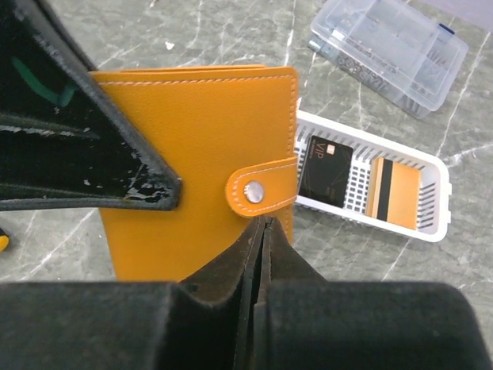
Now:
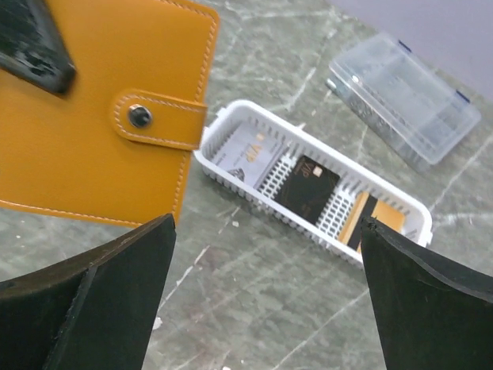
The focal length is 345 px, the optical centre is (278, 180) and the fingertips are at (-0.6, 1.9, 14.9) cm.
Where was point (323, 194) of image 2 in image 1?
[342, 171]
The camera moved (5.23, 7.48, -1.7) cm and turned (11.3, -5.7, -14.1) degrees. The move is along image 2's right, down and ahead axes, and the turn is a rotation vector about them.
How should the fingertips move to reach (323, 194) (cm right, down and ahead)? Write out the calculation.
In image 1: (342, 171)
Lens distortion: small
Corrected for the turn = (342, 171) rotated by (-11.3, 5.7, 14.1) degrees = (371, 261)
Disparity in y = 261 - 194 = 67 px
Pixels from centre = 261 - 180 = 81 px
Depth = (focal length * move down - pixels from centre * move ahead) / disparity = (345 * 7.48 - 81 * (-1.7)) / 67 = (2580.6 - (-137.7)) / 67 = 2718.3 / 67 = 40.6 cm
Right of the camera = (x - centre x) * depth / focal length = (323 - 278) * 40.6 / 345 = 5.3 cm
Down from the camera = (y - centre y) * depth / focal length = (194 - 180) * 40.6 / 345 = 1.6 cm
Offset = (right, down, depth) - fingertips = (5.3, 1.6, 40.6) - (-0.6, 1.9, 14.9) = (5.9, -0.3, 25.7) cm
Between the fingers? no
